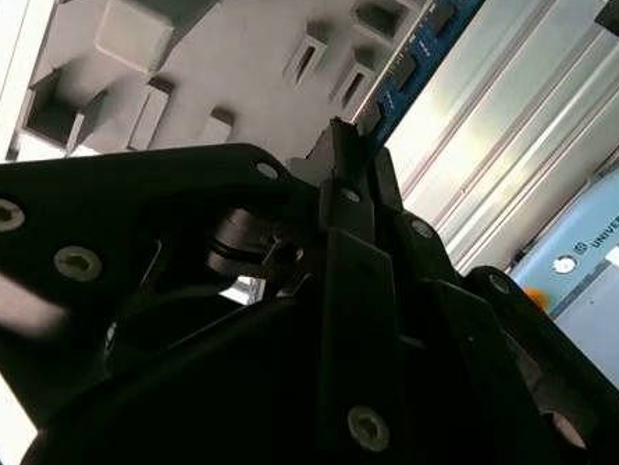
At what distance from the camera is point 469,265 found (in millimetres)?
461

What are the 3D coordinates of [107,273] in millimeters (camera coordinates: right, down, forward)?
(-28, 6, 76)

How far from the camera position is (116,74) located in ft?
1.221

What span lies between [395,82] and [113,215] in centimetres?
10.0

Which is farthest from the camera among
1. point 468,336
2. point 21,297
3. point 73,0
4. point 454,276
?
point 73,0

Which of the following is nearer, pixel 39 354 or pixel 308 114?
pixel 39 354

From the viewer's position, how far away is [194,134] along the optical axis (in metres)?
0.395

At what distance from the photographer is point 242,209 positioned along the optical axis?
0.368 feet

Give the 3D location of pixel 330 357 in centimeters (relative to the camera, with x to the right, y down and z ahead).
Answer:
(0.3, 1.7, 7.5)

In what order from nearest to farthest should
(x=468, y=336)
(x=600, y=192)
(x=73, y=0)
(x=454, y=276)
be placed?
(x=468, y=336) → (x=454, y=276) → (x=73, y=0) → (x=600, y=192)

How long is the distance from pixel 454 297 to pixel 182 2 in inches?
8.76

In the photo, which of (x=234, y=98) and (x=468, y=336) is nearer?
(x=468, y=336)

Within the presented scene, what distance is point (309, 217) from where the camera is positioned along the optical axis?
0.121 meters

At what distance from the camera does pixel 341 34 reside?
353 millimetres

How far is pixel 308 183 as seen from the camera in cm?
13.2

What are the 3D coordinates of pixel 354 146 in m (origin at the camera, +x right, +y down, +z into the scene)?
(0.013, -0.024, 0.154)

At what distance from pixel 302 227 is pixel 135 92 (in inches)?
11.91

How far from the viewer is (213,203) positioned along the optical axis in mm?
104

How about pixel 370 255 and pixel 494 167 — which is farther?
pixel 494 167

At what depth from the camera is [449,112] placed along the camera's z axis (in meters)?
0.387

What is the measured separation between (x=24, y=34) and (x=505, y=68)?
32.8 centimetres

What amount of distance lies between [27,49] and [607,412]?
15.75 inches

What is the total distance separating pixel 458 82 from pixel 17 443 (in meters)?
0.360
